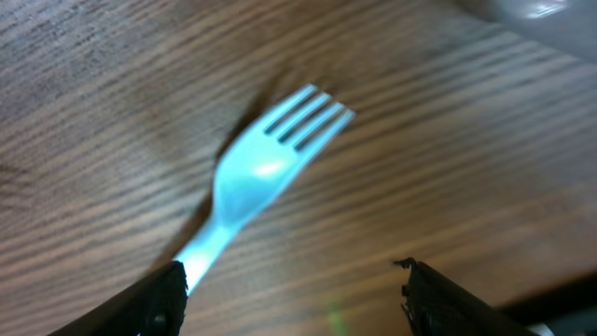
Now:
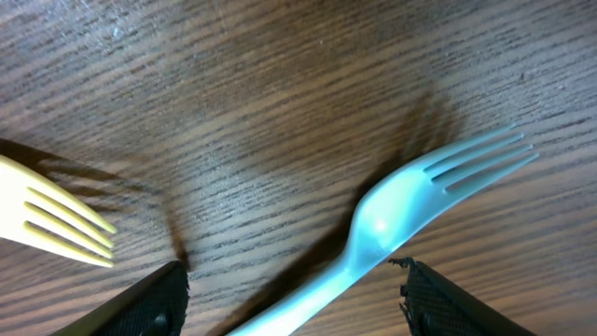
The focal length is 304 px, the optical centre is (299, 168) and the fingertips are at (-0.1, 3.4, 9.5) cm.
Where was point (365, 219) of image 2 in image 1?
[223, 182]
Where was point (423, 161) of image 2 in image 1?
[262, 124]
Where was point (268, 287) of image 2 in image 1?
[166, 249]
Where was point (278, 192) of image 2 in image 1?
[142, 163]
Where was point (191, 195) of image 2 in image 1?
[60, 171]
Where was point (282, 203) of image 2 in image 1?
[149, 172]
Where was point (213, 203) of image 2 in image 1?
[84, 176]
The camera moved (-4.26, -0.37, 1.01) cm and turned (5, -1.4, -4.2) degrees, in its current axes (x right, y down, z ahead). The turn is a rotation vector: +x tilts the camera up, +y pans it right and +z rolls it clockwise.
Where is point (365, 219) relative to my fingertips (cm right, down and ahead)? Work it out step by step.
In image 1: (223, 182)
Lens distortion: small
Corrected for the turn = (223, 182) rotated by (-5, 1.4, 4.2) degrees = (229, 203)
Parallax in x = 229 − 365 = -136 px
Pixels from centre = 229 − 299 = -70 px
Depth = (focal length × move right − pixels from centre × move ahead) ÷ parallax = (304 × (-4.26) − (-70) × 1.01) ÷ (-136) = (-1295.04 − (-70.7)) ÷ (-136) = -1224.34 ÷ (-136) = 9.0 cm
Right of the camera = (x − centre x) × depth ÷ focal length = (365 − 299) × 9.0 ÷ 304 = 2.0 cm
Down from the camera = (y − centre y) × depth ÷ focal length = (219 − 168) × 9.0 ÷ 304 = 1.5 cm
Offset = (right, down, depth) − fingertips = (2.0, 1.5, 9.0) − (-0.1, 3.4, 9.5) = (2.1, -1.9, -0.5) cm
Is that point where the fingertips would close? no
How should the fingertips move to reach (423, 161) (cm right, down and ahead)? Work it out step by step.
In image 1: (262, 124)
Lens distortion: small
Corrected for the turn = (262, 124) rotated by (-5, 1.4, 4.2) degrees = (272, 149)
Parallax in x = 272 − 423 = -151 px
Pixels from centre = 272 − 299 = -27 px
Depth = (focal length × move right − pixels from centre × move ahead) ÷ parallax = (304 × (-4.26) − (-27) × 1.01) ÷ (-151) = (-1295.04 − (-27.27)) ÷ (-151) = -1267.77 ÷ (-151) = 8.4 cm
Right of the camera = (x − centre x) × depth ÷ focal length = (423 − 299) × 8.4 ÷ 304 = 3.4 cm
Down from the camera = (y − centre y) × depth ÷ focal length = (161 − 168) × 8.4 ÷ 304 = -0.2 cm
Offset = (right, down, depth) − fingertips = (3.4, -0.2, 8.4) − (-0.1, 3.4, 9.5) = (3.5, -3.6, -1.1) cm
Is that point where the fingertips would close? no
